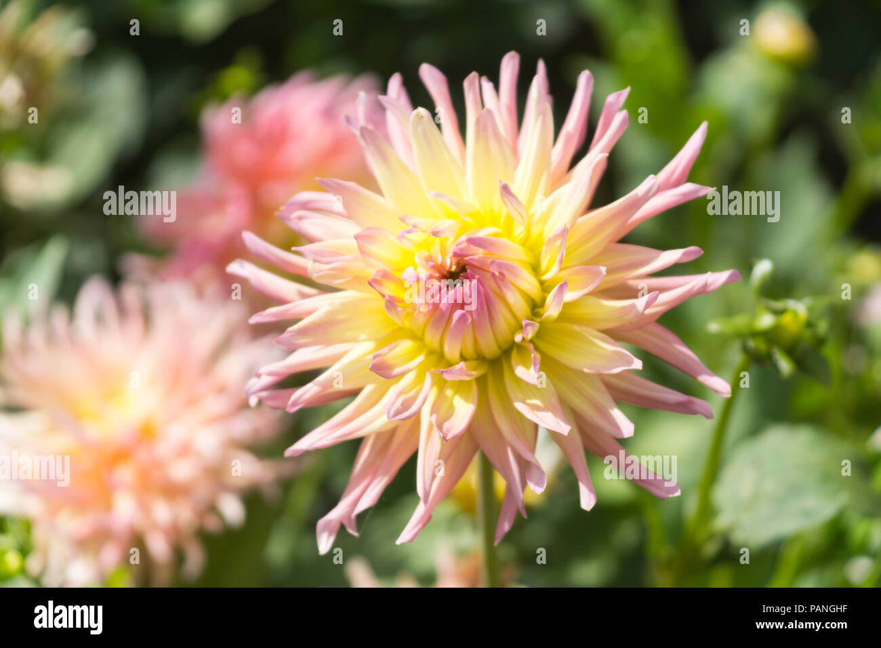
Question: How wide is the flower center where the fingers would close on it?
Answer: Roughly 37 mm.

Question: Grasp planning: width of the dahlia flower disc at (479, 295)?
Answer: Roughly 146 mm.

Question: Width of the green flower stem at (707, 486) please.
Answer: Roughly 4 mm.

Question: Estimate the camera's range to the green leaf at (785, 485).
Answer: Roughly 405 mm.

